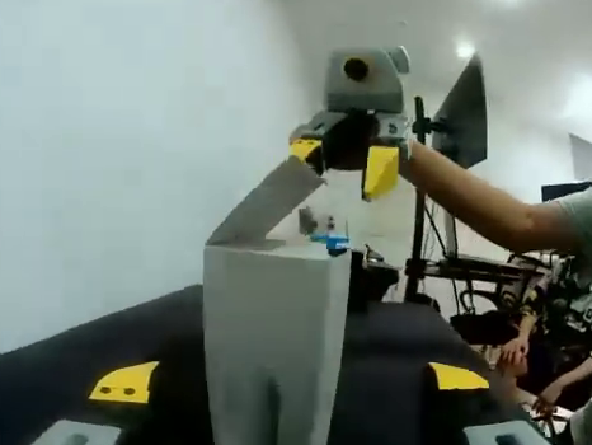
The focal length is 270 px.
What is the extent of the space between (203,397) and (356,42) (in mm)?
2392

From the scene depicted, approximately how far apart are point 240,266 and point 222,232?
2.2 centimetres

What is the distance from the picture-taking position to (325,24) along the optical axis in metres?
1.632

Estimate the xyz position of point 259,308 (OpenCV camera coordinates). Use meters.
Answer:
(-0.016, 0.038, 0.115)

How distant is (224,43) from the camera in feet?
2.682

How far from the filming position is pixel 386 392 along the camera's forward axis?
0.250 metres

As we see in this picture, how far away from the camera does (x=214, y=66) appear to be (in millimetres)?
781

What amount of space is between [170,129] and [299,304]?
664 mm

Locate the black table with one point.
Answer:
[32, 376]

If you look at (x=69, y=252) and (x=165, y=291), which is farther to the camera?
(x=165, y=291)

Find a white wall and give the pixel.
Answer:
[45,135]

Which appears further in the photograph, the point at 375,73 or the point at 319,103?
the point at 319,103

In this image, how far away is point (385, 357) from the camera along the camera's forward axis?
34.1cm

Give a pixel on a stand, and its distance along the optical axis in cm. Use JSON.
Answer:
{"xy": [457, 109], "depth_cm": 71.6}

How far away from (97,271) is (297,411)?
483 mm

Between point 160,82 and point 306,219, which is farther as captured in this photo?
point 306,219

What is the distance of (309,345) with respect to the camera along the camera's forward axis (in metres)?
0.106

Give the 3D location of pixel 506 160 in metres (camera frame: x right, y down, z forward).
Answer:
(2.127, -0.688, 2.058)

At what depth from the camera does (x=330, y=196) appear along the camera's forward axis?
2.495m

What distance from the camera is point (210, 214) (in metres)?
0.854

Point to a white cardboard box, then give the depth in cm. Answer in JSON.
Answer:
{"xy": [267, 364], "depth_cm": 11.2}
